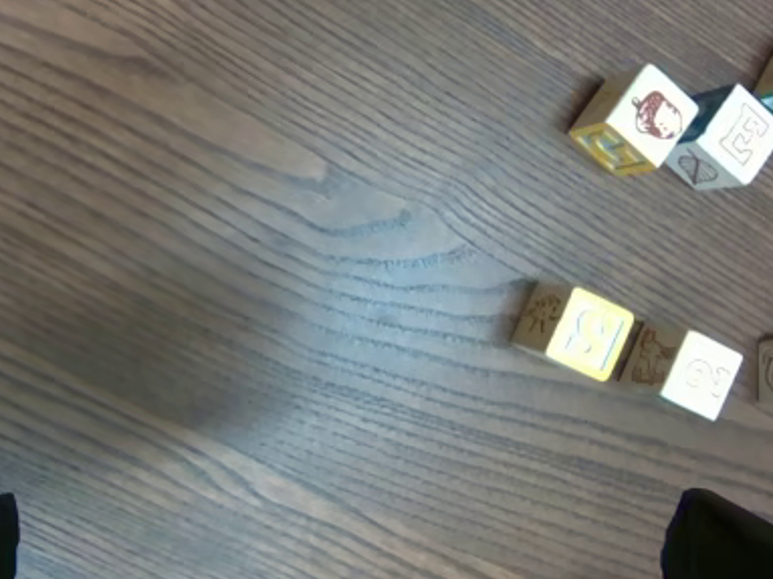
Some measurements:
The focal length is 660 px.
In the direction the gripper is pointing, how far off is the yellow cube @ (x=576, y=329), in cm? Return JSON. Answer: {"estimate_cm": 15.8}
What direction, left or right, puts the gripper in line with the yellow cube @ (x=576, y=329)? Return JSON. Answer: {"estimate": "right"}
